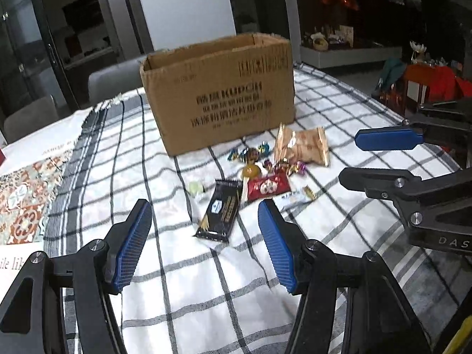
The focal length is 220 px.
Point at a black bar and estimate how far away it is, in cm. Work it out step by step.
Pixel: (220, 214)
Endpoints: (207, 205), (237, 214)
Size in the image = sqrt((237 - 207)^2 + (214 - 205)^2) = 31 px
True size: about 3.8 cm
Depth = focal length * true size / size in the image = 220 * 3.8 / 31 = 27.0 cm
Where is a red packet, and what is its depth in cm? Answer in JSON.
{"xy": [267, 186], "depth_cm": 25.2}
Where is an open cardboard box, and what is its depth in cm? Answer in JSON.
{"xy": [221, 91], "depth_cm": 31.3}
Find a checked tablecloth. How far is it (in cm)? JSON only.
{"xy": [172, 278], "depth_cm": 19.7}
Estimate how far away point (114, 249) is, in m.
0.076
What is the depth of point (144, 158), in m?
0.386
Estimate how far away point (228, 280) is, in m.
0.185
